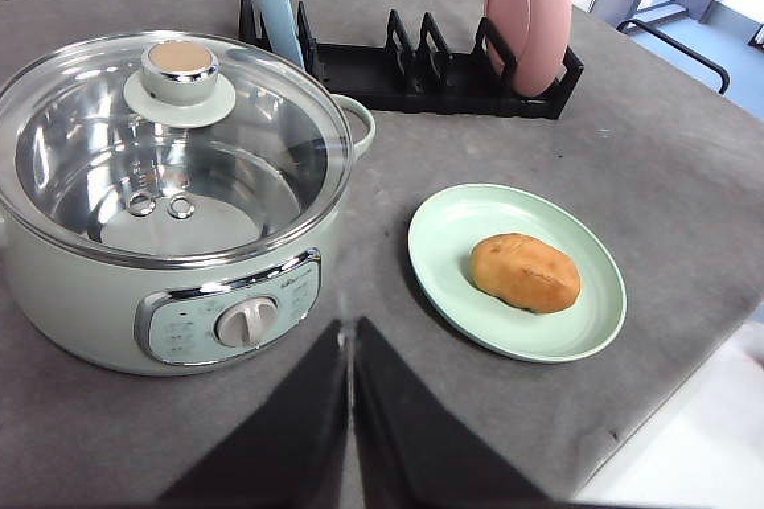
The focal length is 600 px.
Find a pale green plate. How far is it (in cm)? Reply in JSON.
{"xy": [447, 224], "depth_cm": 59.8}
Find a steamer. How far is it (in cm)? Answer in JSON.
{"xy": [78, 286], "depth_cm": 34.8}
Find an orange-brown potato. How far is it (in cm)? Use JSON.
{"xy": [525, 273], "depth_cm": 50.9}
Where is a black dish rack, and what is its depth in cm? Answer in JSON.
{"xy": [447, 87], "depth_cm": 74.7}
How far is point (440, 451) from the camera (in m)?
0.078
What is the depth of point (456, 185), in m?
0.655
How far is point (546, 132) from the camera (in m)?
0.760
